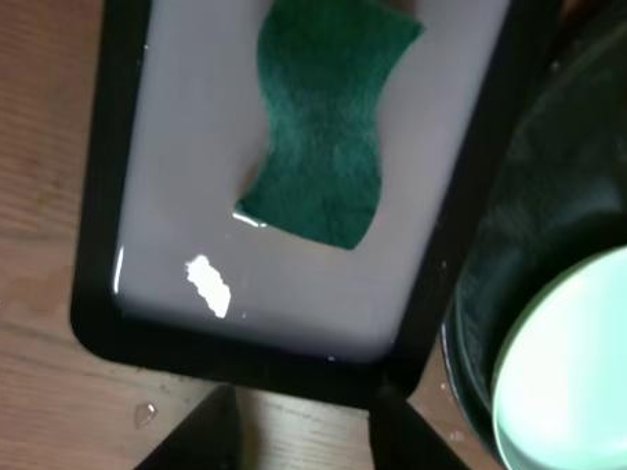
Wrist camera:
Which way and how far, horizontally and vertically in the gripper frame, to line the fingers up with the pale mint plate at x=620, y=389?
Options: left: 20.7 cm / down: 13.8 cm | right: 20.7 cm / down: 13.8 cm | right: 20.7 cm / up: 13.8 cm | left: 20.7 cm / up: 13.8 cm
right: 20.7 cm / down: 13.8 cm
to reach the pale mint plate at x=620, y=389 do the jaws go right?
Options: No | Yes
Yes
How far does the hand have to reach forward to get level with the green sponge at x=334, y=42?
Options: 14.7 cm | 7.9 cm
14.7 cm
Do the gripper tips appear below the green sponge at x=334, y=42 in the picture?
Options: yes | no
yes
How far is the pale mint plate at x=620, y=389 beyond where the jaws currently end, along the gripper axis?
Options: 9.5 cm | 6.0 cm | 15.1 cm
15.1 cm
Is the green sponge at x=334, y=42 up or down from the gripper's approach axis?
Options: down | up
up
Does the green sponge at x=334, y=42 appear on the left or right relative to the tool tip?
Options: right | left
right
